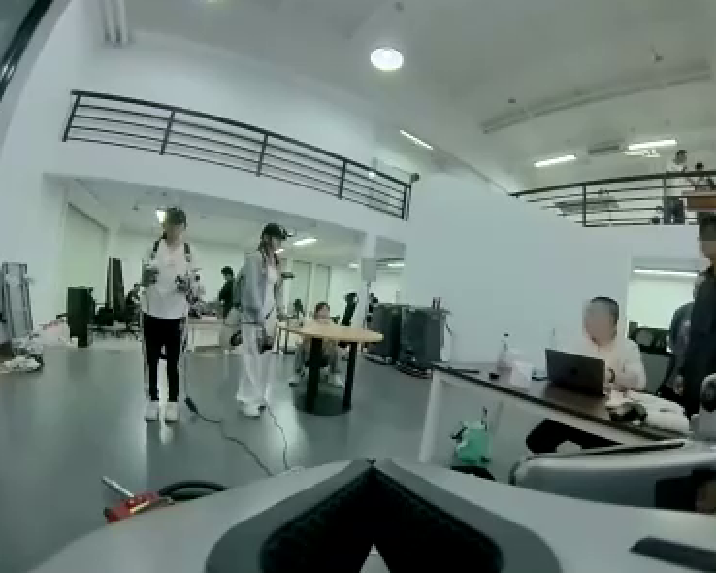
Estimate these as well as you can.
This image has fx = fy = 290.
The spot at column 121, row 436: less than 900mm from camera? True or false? False.
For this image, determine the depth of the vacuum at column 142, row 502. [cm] 60cm.
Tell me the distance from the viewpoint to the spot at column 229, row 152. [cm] 446cm.
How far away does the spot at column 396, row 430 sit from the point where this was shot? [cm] 233cm.
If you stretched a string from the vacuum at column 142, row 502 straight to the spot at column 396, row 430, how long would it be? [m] 2.08m.
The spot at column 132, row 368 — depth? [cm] 302cm.
